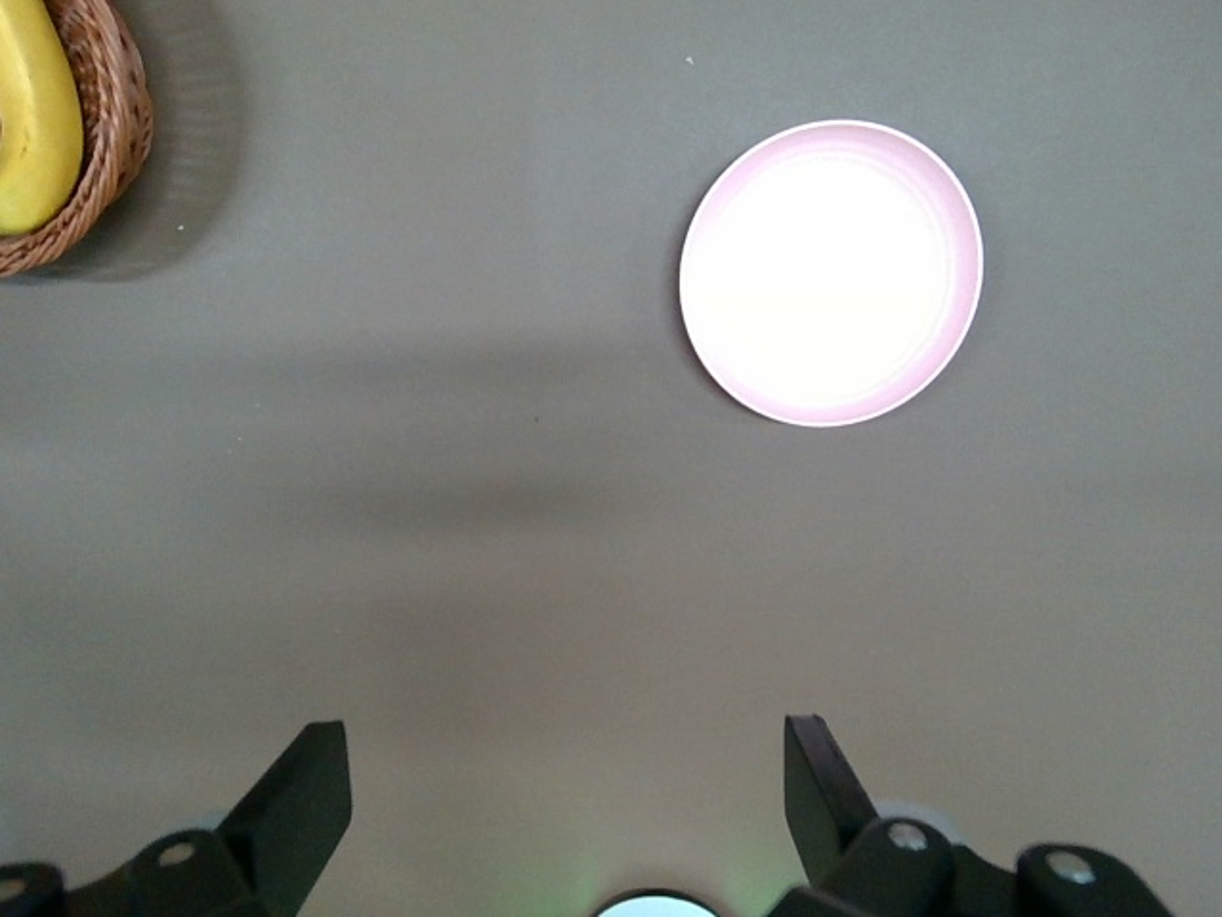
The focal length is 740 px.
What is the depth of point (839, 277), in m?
0.496
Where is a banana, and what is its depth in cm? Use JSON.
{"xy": [35, 117], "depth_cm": 45.8}
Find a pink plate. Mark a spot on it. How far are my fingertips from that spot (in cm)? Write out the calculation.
Where the fingertips would meet: at (566, 730), depth ≈ 16.4 cm
Pink plate: at (831, 272), depth ≈ 49.6 cm
Ahead = object depth - fingertip depth = 49.6 - 16.4 = 33.2 cm
Right of the fingertips ≈ 15.6 cm
Down from the fingertips ≈ -18.7 cm
Straight-line distance = sqrt(ahead^2 + right^2 + down^2) = sqrt(33.2^2 + 15.6^2 + (-18.7)^2) = 41.2 cm
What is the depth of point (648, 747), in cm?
61.3
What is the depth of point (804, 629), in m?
0.575
